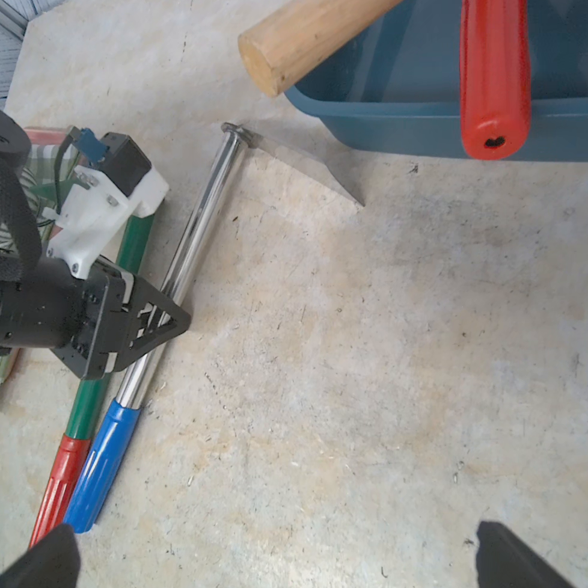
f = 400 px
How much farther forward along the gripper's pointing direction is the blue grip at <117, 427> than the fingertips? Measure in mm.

196

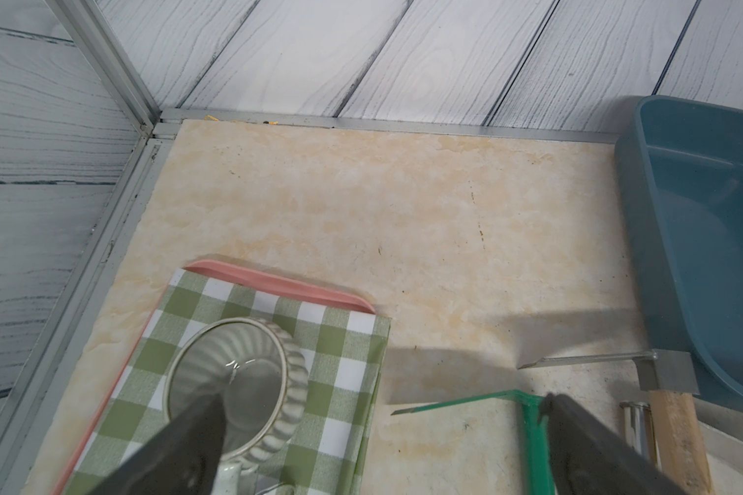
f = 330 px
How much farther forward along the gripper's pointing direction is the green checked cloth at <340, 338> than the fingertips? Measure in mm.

166

